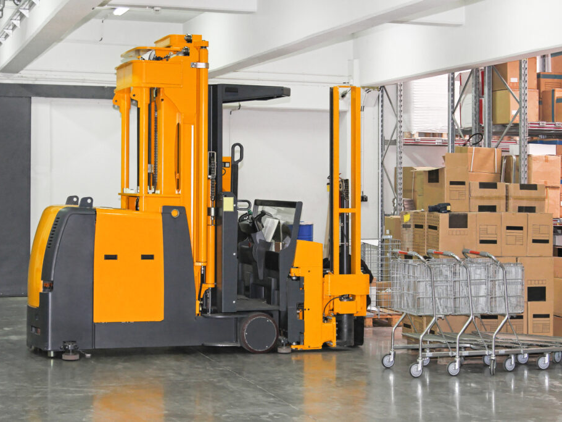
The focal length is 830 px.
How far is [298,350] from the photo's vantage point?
8615mm

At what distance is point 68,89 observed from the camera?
12.9 meters

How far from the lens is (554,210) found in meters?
10.8

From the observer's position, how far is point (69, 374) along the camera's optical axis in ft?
23.9

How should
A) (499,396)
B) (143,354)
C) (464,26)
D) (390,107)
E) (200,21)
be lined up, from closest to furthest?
(499,396), (143,354), (464,26), (200,21), (390,107)

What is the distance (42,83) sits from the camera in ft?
42.2

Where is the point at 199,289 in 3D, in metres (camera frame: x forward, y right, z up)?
(8.21, -0.80, -0.77)

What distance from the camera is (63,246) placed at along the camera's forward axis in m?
7.68

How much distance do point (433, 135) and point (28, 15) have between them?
7.09m

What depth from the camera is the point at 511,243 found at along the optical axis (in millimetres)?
8671

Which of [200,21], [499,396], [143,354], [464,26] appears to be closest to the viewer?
[499,396]

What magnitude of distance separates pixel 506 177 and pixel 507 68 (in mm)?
1883

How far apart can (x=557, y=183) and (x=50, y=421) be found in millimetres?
7161

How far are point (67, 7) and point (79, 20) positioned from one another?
805mm

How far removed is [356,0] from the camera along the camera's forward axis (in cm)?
785

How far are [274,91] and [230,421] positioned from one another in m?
3.75

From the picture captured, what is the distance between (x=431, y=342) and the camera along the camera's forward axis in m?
8.33

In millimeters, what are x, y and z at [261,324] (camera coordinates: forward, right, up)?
(8238, -189, -1120)

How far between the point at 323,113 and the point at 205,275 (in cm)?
700

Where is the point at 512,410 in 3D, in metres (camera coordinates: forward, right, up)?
(6.28, 1.75, -1.50)

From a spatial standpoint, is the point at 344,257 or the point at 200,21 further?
the point at 200,21

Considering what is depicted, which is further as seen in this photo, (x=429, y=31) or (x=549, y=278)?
(x=429, y=31)
